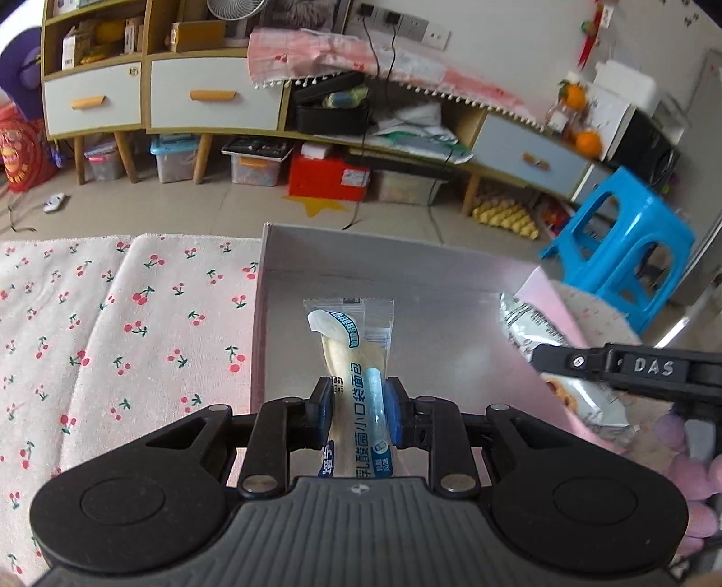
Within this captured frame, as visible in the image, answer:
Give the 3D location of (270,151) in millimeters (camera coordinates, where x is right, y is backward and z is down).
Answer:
(-238, -824, -424)

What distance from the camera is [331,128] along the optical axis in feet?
2.567

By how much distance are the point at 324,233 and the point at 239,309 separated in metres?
0.080

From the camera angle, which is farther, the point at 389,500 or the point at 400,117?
the point at 400,117

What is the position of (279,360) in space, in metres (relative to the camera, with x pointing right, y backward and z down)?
(-0.049, -0.204, 0.033)

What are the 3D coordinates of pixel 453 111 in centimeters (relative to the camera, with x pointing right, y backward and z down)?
(30.2, -90.8, -62.0)

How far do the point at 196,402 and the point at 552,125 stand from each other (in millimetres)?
1179

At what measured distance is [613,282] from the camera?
74.0 cm

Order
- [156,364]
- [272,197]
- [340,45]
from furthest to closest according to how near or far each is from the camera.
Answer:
[272,197] > [340,45] > [156,364]

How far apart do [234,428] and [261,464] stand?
0.028 meters

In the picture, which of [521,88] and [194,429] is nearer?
[194,429]

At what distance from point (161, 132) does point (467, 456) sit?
0.987 metres

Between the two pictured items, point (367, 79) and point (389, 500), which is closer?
point (389, 500)

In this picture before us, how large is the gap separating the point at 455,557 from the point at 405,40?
1198mm

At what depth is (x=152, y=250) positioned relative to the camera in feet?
0.778

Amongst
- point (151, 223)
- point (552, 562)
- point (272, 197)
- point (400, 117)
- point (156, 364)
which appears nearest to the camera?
point (552, 562)

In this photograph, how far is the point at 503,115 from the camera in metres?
0.783

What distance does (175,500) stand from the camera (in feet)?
0.160

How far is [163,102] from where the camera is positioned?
0.642m

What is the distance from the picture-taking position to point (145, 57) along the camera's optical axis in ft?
1.739

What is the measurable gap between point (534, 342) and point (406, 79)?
0.790 metres

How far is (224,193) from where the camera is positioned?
87.2 cm

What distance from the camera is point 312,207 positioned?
911mm
